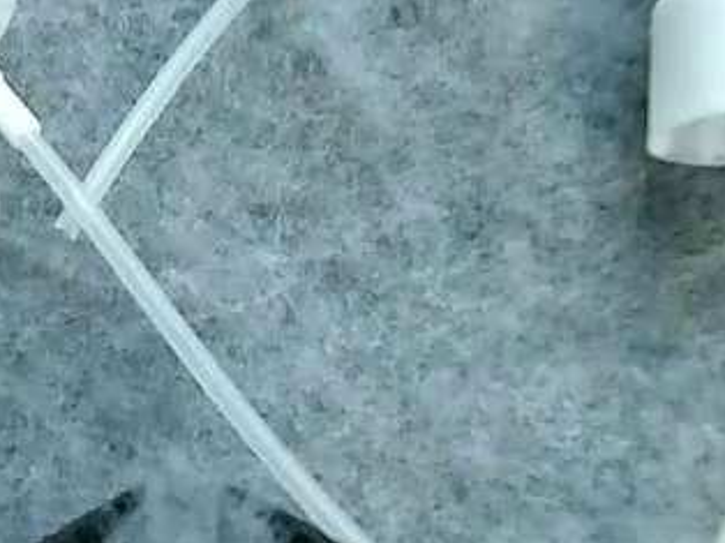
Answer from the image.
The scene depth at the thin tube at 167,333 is 13cm.
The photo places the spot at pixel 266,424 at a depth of 13cm.
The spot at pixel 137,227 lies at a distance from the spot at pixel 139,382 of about 2cm.
